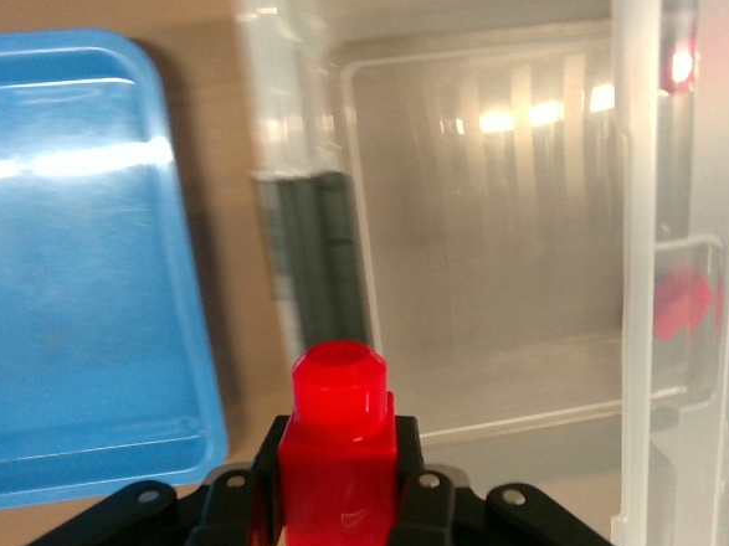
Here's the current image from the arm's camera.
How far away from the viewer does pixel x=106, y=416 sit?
39.5 cm
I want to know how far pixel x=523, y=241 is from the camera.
38.8 cm
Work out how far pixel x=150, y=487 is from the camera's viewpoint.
11.3 cm
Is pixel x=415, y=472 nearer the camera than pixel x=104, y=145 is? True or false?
true
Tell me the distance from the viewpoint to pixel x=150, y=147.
32.2 cm
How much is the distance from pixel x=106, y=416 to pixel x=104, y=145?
21.6 cm
